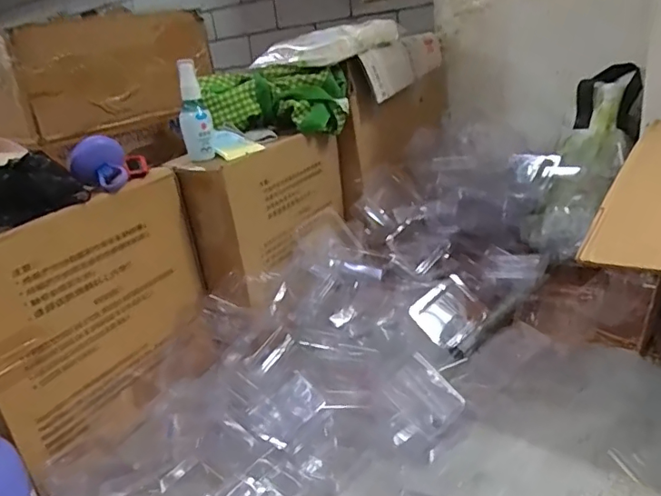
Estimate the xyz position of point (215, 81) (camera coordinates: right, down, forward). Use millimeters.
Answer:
(-174, -252, 789)

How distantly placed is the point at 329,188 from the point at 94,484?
51.6 centimetres

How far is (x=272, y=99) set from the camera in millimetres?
768

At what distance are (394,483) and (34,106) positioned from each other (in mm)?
676

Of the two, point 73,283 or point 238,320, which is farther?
point 238,320

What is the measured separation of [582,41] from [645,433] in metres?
0.673

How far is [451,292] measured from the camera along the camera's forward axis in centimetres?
71.4

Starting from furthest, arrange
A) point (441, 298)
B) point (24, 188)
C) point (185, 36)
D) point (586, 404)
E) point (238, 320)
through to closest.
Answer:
point (185, 36) → point (441, 298) → point (238, 320) → point (586, 404) → point (24, 188)

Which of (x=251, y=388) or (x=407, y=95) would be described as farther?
(x=407, y=95)

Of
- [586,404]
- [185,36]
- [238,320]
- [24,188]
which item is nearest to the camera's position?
[24,188]

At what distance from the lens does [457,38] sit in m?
1.054

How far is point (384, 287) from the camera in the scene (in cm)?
73.6

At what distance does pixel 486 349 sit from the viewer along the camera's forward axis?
2.156 feet

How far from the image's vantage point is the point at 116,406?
58.2 centimetres

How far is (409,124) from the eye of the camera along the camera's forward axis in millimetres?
1011

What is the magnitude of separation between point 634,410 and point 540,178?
0.406m

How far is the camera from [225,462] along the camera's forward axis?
0.548 m

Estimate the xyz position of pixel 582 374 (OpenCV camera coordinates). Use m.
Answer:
(0.289, 0.146, 0.614)

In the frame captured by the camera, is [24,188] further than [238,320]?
No

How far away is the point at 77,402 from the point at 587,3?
0.958 meters

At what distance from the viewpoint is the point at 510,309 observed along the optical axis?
0.724m

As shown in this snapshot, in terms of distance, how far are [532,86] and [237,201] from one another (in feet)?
2.130

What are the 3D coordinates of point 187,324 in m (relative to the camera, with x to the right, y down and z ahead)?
(-0.183, 0.098, 0.665)
